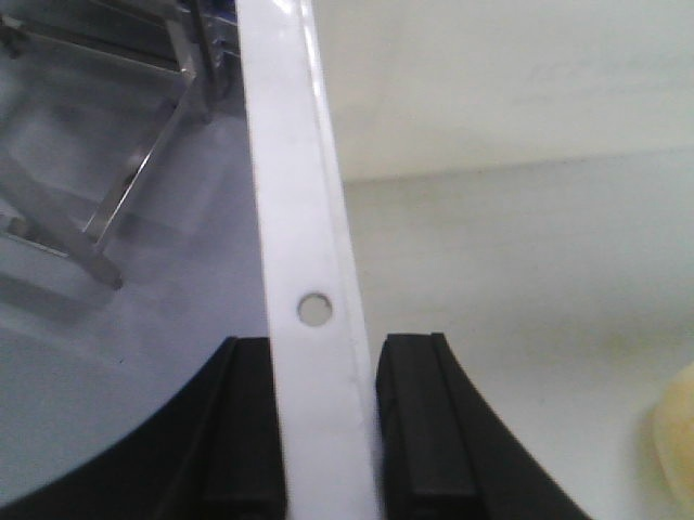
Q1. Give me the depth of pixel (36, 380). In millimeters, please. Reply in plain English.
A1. The distance from the camera to pixel (36, 380) comes out to 1023 mm.

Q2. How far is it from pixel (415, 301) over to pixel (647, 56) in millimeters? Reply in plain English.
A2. The vector from pixel (415, 301) to pixel (647, 56) has a length of 176 mm.

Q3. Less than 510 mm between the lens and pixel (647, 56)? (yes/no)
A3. Yes.

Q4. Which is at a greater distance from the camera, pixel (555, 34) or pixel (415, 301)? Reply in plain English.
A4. Of the pair pixel (555, 34) and pixel (415, 301), the one farther out is pixel (415, 301).

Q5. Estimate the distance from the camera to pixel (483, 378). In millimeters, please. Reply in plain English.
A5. Along the camera's viewing axis, pixel (483, 378) is 298 mm out.

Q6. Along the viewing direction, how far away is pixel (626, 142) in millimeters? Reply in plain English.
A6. Pixel (626, 142) lies at roughly 345 mm from the camera.

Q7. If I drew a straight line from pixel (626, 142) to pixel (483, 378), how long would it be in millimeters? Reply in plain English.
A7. Pixel (626, 142) and pixel (483, 378) are 180 mm apart.

